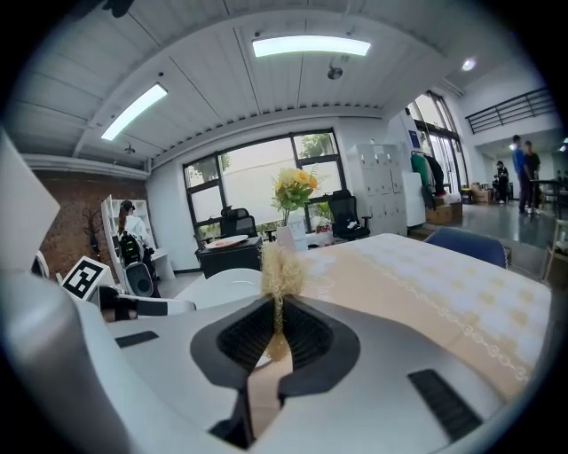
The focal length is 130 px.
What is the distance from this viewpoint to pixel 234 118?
203.6 centimetres

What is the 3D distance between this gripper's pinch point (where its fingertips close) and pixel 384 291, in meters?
0.232

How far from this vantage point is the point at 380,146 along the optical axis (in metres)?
1.791

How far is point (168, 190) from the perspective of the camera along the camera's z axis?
2.429 meters

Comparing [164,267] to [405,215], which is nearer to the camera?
[405,215]

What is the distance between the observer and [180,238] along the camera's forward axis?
100.07 inches

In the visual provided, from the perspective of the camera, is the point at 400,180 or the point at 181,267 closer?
the point at 400,180

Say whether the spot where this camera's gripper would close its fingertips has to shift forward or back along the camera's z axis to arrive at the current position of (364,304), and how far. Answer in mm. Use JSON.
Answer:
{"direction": "forward", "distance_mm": 81}

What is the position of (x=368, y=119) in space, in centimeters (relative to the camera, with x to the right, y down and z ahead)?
(187.6, -233.7, 206.0)

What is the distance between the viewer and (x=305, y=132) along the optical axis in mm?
2506

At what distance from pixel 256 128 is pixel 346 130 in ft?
5.965

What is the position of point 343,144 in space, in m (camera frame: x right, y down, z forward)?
(1.221, -1.644, 2.226)

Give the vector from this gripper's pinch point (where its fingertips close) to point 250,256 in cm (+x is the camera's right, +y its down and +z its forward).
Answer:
(-8.3, 3.1, 28.8)

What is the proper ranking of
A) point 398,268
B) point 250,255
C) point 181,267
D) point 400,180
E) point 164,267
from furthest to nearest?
1. point 181,267
2. point 164,267
3. point 400,180
4. point 250,255
5. point 398,268

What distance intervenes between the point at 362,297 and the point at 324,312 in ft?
0.641

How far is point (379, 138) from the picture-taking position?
2.104 meters

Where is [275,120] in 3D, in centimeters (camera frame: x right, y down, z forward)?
(-9.3, -204.7, 210.7)

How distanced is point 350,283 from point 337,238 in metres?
2.132

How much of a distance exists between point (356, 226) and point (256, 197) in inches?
77.54

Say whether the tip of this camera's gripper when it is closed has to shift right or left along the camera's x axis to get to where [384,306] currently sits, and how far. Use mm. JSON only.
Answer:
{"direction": "right", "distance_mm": 177}

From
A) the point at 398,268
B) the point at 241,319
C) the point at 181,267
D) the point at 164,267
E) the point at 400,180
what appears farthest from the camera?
the point at 181,267

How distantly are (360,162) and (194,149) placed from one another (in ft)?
10.735

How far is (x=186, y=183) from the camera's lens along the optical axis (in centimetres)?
266.2

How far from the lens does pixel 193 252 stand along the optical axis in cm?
257.6

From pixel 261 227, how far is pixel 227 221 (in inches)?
33.38

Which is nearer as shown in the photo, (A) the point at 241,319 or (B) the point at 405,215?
(A) the point at 241,319

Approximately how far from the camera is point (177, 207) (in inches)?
97.52
